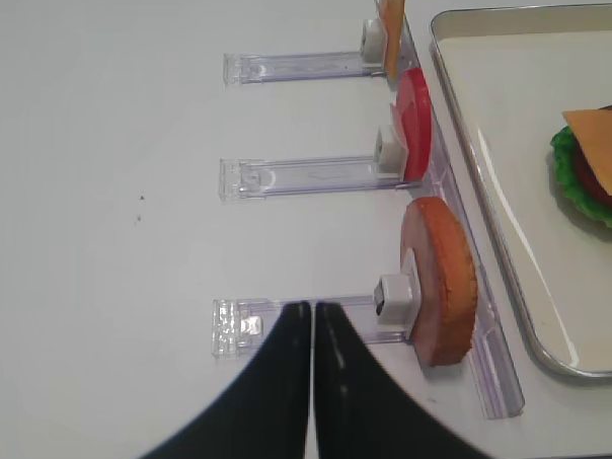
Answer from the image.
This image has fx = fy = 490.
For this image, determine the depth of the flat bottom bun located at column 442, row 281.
About 256 millimeters

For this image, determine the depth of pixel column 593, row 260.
About 350 millimeters

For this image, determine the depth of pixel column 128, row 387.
About 332 millimeters

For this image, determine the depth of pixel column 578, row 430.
About 294 millimeters

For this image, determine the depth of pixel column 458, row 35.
About 496 millimeters

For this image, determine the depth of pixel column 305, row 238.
About 385 millimeters

